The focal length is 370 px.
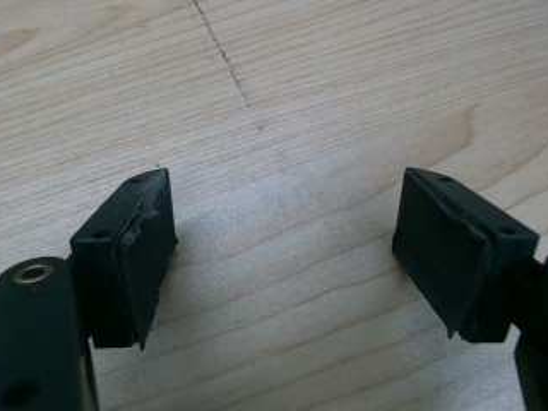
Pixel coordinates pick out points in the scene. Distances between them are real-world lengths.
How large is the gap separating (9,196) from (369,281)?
0.110m

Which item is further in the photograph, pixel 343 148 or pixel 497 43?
pixel 497 43

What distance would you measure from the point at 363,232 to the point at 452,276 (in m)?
0.036

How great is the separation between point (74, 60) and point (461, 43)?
0.148 meters

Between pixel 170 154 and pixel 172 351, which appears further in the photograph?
pixel 170 154

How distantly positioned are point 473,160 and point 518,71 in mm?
48

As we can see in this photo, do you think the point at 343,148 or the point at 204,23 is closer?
the point at 343,148

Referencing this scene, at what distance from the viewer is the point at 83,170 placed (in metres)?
0.115

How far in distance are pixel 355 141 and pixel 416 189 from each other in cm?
4.1

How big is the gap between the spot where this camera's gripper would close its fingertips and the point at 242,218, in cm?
1.4

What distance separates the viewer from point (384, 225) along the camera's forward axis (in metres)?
0.111

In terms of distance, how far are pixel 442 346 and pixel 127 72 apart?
134 mm

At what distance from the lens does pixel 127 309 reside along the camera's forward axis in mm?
68

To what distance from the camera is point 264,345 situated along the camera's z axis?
0.095 meters

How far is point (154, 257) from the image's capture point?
0.081 m

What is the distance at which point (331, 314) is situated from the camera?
0.099 meters

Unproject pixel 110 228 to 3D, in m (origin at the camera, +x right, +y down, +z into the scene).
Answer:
(-0.030, 0.004, 0.067)

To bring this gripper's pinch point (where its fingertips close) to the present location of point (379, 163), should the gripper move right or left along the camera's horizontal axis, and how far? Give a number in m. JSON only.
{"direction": "right", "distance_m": 0.033}

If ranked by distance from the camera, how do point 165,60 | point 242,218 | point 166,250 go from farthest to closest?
point 165,60, point 242,218, point 166,250

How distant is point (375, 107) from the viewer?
0.430 ft

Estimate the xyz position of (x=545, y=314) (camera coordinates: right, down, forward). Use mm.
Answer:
(45, 18, 62)

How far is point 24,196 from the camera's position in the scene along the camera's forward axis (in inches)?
4.36

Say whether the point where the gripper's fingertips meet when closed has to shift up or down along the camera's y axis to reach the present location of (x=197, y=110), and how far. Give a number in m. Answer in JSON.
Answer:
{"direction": "up", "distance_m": 0.028}

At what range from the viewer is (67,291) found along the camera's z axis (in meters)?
0.059

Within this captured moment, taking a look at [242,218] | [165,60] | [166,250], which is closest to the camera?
[166,250]

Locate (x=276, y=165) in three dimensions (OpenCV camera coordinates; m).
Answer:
(0.001, -0.013, 0.119)

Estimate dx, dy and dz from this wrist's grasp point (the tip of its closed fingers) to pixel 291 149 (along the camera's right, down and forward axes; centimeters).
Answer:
(0.5, -1.4, 1.4)
